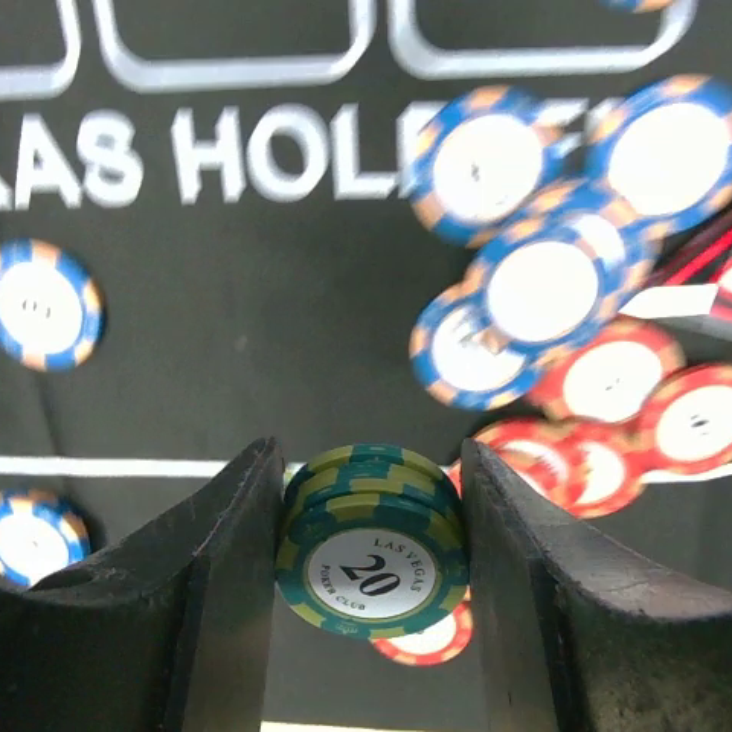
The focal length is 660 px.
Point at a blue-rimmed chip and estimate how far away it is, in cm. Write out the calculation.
Pixel: (37, 290)
Edges: (41, 243), (41, 369)
Span in pixels = 369 - 243 = 126 px
Actual span: about 4.2 cm
Depth = focal length * actual span / span in pixels = 660 * 4.2 / 126 = 22.0 cm
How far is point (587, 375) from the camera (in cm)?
19.7
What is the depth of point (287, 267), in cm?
19.8
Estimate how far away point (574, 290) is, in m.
0.177
